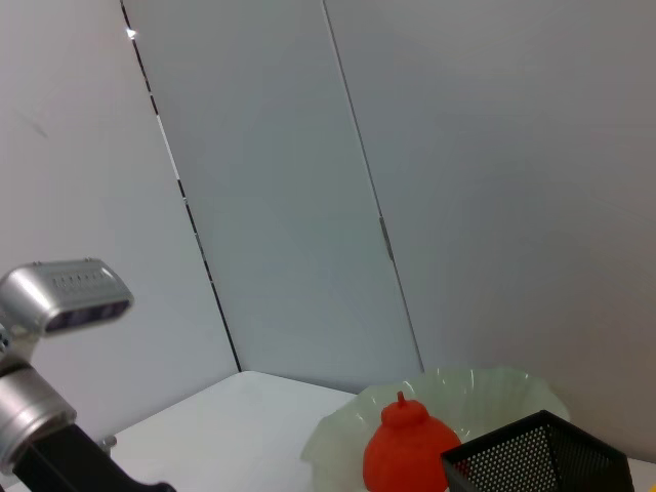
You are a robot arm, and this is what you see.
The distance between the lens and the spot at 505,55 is 48.4 centimetres.
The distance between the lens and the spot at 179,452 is 73.9 centimetres.
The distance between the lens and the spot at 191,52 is 82.5 centimetres.
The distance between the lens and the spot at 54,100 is 85.0 centimetres.
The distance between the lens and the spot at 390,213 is 63.6 centimetres.
